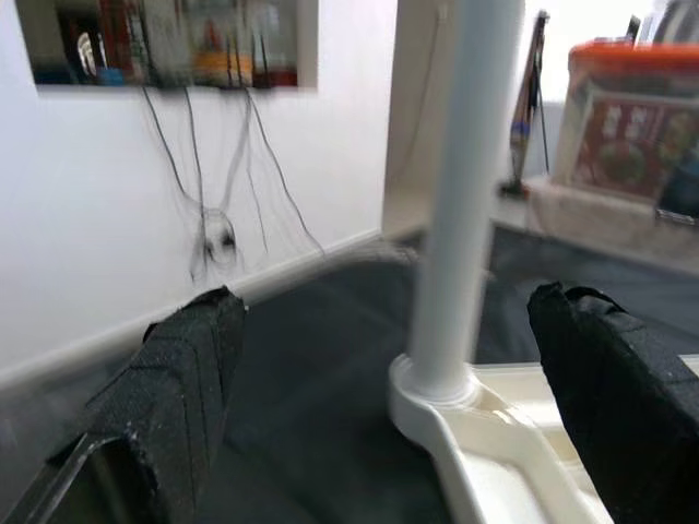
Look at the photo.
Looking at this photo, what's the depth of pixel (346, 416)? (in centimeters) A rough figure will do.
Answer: Close to 29cm.
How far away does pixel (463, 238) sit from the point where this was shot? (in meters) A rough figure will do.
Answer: Pixel (463, 238) sits about 0.22m away.
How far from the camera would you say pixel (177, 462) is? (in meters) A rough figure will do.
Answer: Close to 0.07m.
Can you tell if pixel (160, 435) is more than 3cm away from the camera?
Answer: Yes
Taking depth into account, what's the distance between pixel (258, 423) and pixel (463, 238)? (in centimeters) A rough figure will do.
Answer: Somewhere around 17cm.
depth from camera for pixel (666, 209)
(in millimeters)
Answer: 842mm, roughly.
